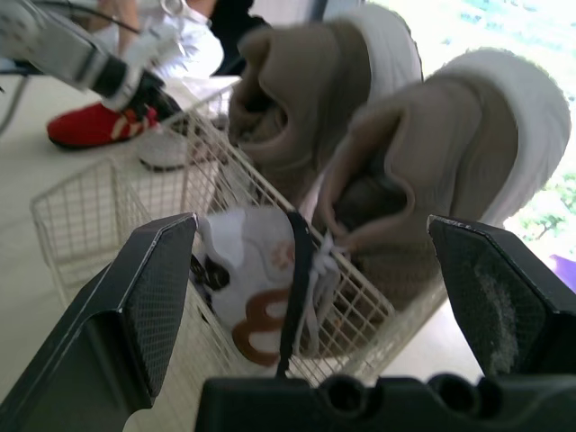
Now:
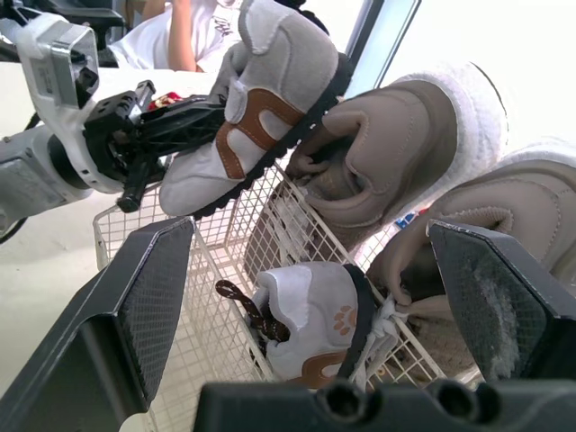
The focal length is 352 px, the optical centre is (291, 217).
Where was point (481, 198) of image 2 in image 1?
[382, 98]
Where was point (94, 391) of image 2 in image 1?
on the gripper
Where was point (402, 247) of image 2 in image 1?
[330, 176]
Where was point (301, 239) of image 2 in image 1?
[246, 200]
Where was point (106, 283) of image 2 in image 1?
on the gripper
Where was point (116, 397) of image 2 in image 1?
on the gripper
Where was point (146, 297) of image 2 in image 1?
on the gripper
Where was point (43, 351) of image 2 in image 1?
on the gripper
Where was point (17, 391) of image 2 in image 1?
on the gripper
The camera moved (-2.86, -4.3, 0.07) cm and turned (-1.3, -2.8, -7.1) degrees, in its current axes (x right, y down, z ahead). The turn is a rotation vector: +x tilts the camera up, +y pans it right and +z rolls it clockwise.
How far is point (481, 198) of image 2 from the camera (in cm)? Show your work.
Match in image 1: (382, 98)
Lens distortion: small
With the camera's turn undone = (382, 98) rotated by (1.3, 2.8, 7.1) degrees = (416, 101)
Disparity in y = 101 - 198 = -97 px
Pixels from centre = 101 - 217 = -116 px
Depth = (focal length * move down - pixels from centre * move ahead) / disparity = (352 * (-4.3) - (-116) * 0.07) / (-97) = (-1513.6 - (-8.12)) / (-97) = -1505.48 / (-97) = 15.5 cm
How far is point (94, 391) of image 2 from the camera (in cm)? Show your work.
Match in image 1: it moves with the camera, so can't triangulate
Depth ≈ 6.0 cm
